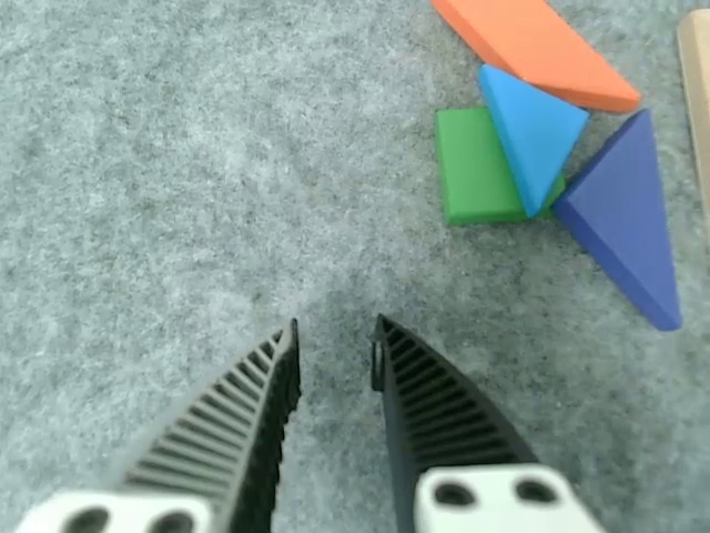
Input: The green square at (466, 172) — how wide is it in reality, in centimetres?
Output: About 1.9 centimetres.
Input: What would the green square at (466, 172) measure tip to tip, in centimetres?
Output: 3.4 centimetres, roughly.
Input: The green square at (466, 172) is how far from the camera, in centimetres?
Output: That's 14.3 centimetres.
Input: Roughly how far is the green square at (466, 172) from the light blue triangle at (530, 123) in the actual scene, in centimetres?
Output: Looks like 2.1 centimetres.
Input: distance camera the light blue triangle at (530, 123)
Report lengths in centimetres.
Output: It's roughly 13.7 centimetres from the lens.
